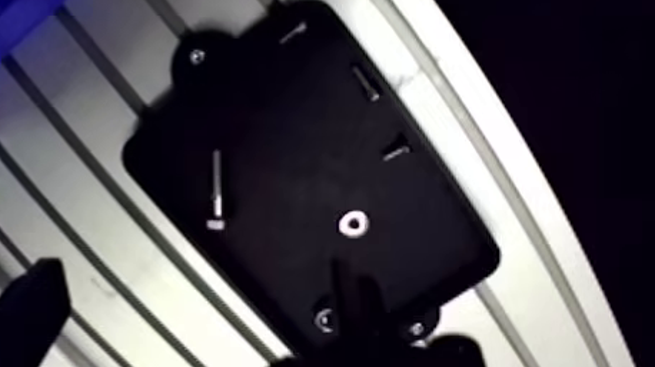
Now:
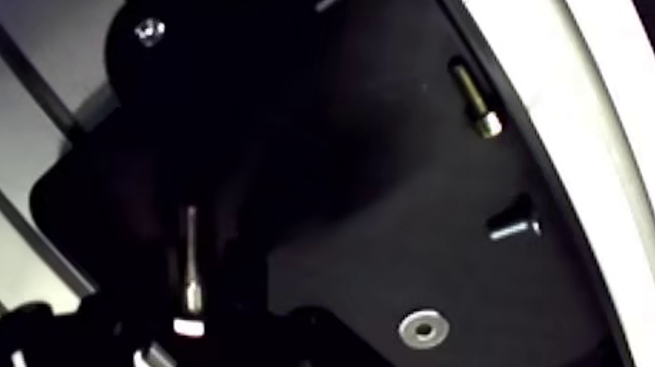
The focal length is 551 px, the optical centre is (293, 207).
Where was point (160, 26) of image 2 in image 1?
[202, 53]
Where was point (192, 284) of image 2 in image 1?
[217, 198]
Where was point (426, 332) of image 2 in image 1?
[356, 225]
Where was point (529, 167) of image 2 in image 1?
[400, 118]
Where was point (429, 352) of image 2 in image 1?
[360, 239]
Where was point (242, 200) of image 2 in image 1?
[244, 147]
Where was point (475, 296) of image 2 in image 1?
[382, 199]
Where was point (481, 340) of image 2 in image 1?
[391, 231]
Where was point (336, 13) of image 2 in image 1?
[290, 43]
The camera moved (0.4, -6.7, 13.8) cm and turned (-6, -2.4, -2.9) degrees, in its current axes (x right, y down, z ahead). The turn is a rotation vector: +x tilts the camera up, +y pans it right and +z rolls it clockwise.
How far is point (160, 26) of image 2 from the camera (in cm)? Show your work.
In image 1: (202, 53)
Lens distortion: too large to triangulate
Estimated depth ~ 14.7 cm
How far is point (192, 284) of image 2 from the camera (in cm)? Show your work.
In image 1: (217, 198)
Lens distortion: small
Without the rotation = (217, 198) rotated by (6, 2.4, 2.9) degrees = (242, 137)
Shift in y = 137 - 284 = -147 px
Pixels from centre = 137 - 207 = -70 px
Depth = (focal length * move down - pixels from centre * move ahead) / shift = (551 * (-6.7) - (-70) * 13.8) / (-147) = (-3691.7 - (-966)) / (-147) = -2725.7 / (-147) = 18.5 cm
